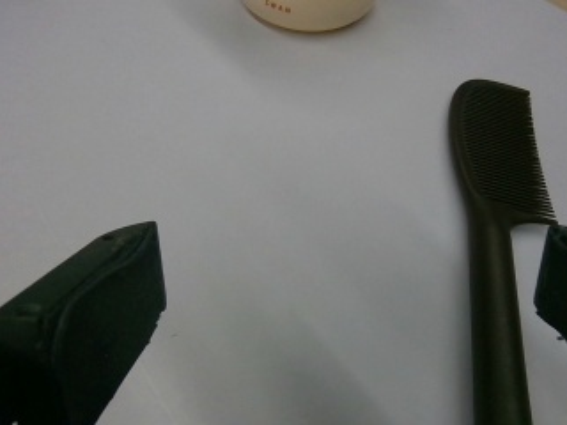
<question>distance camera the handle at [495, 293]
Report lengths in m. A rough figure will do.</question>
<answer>0.15</answer>
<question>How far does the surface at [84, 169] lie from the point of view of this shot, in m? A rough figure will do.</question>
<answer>0.20</answer>
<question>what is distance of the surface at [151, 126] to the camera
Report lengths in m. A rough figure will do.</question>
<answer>0.22</answer>
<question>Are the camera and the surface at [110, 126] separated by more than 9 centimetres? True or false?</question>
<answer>true</answer>
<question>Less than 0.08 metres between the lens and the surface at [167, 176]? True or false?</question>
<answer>false</answer>
